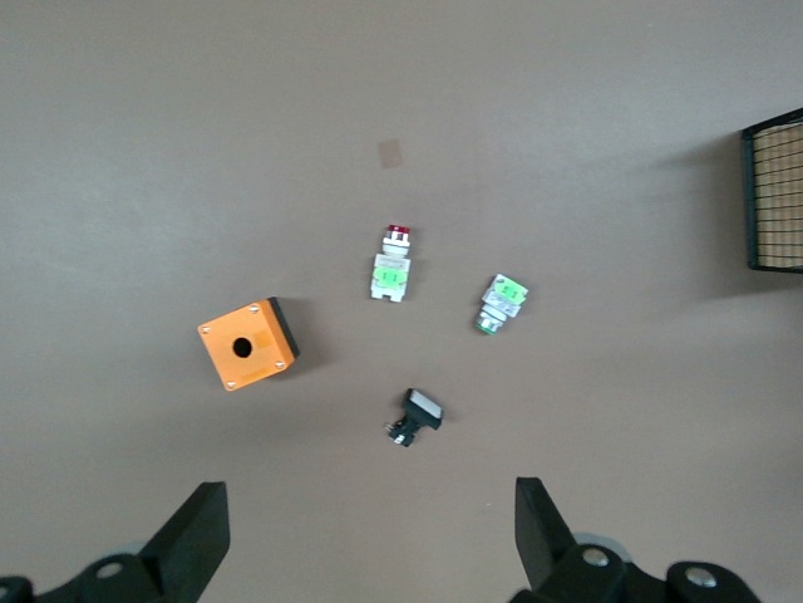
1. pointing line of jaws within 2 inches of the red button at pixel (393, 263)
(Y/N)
N
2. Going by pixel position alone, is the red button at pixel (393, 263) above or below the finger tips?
In the image, the red button at pixel (393, 263) is above the finger tips.
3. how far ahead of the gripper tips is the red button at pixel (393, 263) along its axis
The red button at pixel (393, 263): 37.6 centimetres.
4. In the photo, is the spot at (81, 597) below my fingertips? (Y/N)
Y.
